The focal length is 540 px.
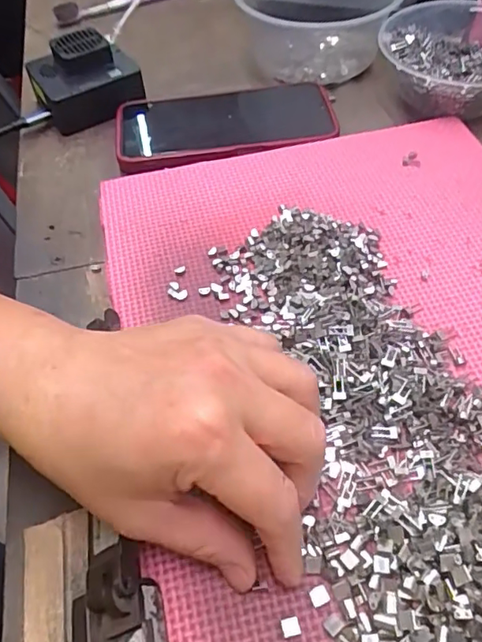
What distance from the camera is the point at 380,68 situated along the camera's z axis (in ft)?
1.521

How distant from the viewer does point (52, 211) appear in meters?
0.380

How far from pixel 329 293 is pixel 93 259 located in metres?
0.154

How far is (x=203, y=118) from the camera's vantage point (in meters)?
0.426

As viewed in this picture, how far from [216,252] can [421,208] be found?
0.136 m

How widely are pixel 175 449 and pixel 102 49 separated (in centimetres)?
36.9

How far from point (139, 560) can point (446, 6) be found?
18.98 inches

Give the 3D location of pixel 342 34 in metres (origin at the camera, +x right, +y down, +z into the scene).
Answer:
(0.093, -0.263, 0.489)

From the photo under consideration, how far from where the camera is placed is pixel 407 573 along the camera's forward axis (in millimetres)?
219

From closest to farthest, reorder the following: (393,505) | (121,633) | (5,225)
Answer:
(121,633), (393,505), (5,225)

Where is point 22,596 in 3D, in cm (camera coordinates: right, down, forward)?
(-9.4, 11.8, 23.8)

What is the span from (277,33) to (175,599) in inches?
18.46

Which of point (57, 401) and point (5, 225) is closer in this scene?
point (57, 401)

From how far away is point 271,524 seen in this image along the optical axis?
7.47 inches

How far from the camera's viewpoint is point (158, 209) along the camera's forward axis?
1.167 feet

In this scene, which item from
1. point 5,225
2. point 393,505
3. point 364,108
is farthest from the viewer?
point 5,225

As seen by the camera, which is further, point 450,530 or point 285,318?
point 285,318

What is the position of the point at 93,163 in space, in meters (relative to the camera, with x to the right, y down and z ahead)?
(-0.113, -0.121, 0.412)

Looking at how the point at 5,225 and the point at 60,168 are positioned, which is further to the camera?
the point at 5,225

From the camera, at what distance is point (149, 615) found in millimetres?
210

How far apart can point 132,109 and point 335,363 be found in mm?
284

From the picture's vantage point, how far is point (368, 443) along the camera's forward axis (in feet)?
0.831

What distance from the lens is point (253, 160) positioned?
38.7cm
